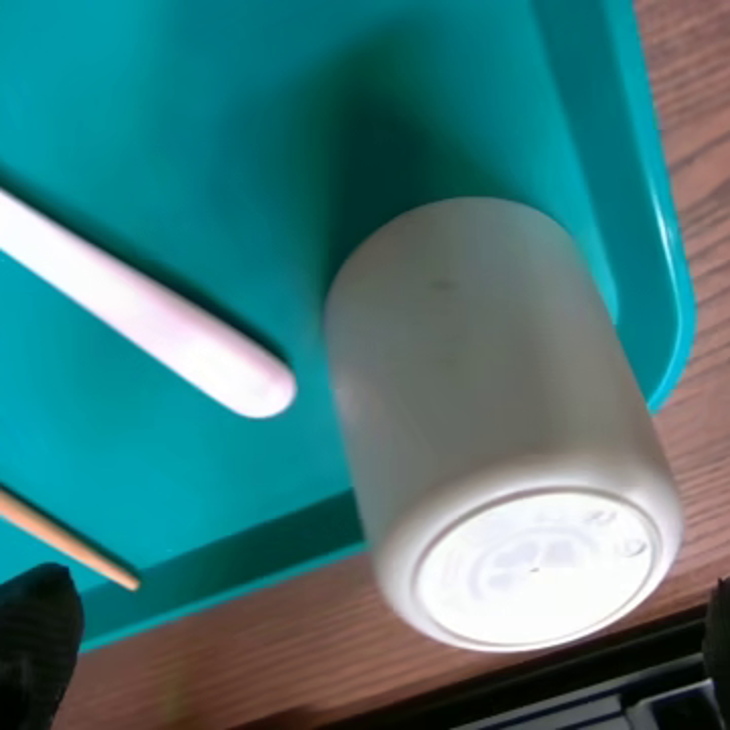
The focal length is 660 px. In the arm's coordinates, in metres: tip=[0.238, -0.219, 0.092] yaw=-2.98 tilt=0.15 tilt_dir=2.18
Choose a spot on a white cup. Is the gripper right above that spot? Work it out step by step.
White cup: at (522, 507)
Spot straight below the gripper: (380, 460)
Error right in the picture ≈ 0.023 m
Error up in the picture ≈ 0.002 m
Picture right, in the arm's axes = (cos(yaw), sin(yaw)) = (cos(-2.98), sin(-2.98)) = (-0.987, -0.161)
Picture up, in the arm's axes = (-sin(yaw), cos(yaw)) = (0.161, -0.987)
Move = error right × picture right + error up × picture up = 0.023 × (-0.987, -0.161) + 0.002 × (0.161, -0.987) = (-0.022, -0.006) m
Target = tip + move = (0.238, -0.219) + (-0.022, -0.006) = (0.216, -0.225) m
Length of the move = √((-0.022)² + (-0.006)²) = 0.023 m
Lined up (within 0.02 m)? 0.023 ≥ 0.02, so no
